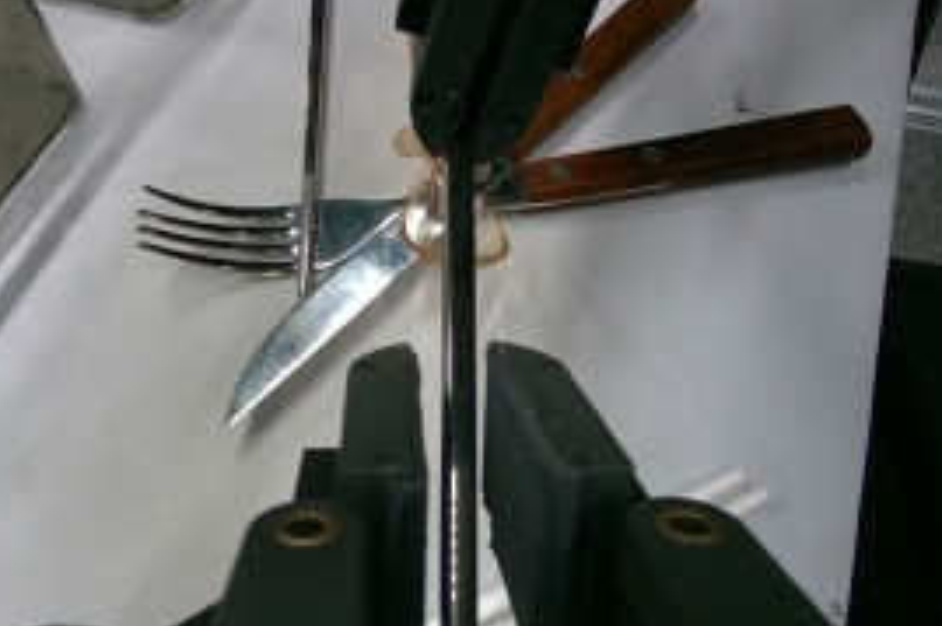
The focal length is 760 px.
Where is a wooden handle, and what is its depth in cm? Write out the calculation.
Location: (814, 138)
Endpoints: (521, 192), (866, 129)
Span in the image = sqrt((866 - 521)^2 + (192 - 129)^2) = 351 px
Real span: about 9.9 cm
Depth = focal length * real span / span in the image = 760 * 9.9 / 351 = 21.4 cm
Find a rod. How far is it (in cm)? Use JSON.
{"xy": [320, 29], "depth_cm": 25.7}
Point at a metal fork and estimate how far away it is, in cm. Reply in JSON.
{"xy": [232, 239], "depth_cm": 21.5}
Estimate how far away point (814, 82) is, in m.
0.233
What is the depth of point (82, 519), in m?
0.181
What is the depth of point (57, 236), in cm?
22.4
